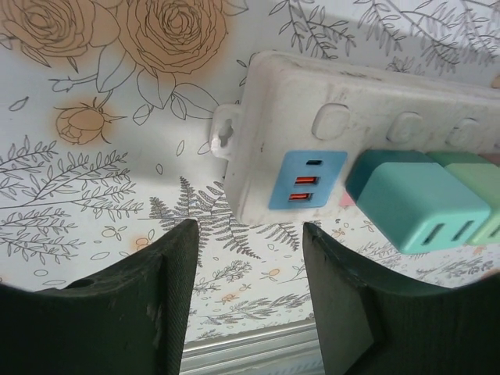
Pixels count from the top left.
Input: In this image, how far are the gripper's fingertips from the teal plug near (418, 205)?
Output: 7.4 centimeters
